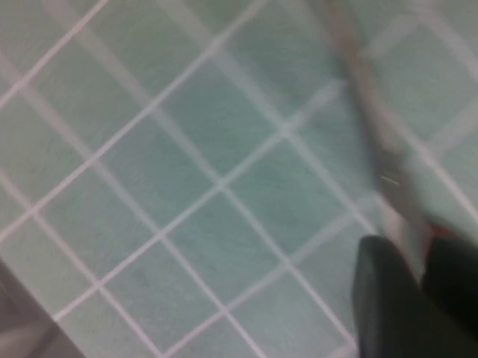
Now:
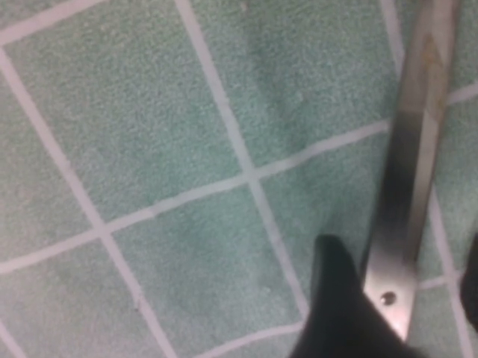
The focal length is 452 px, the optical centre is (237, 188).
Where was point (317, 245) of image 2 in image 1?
on the gripper
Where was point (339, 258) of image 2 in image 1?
on the gripper
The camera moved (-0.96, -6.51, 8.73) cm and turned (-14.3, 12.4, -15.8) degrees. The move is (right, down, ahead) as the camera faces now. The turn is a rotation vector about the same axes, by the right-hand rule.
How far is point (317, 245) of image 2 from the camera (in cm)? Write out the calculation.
In image 1: it moves with the camera, so can't triangulate
Estimated depth ≈ 11.1 cm
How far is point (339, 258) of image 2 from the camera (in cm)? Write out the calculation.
In image 1: it moves with the camera, so can't triangulate
Estimated depth ≈ 10.1 cm
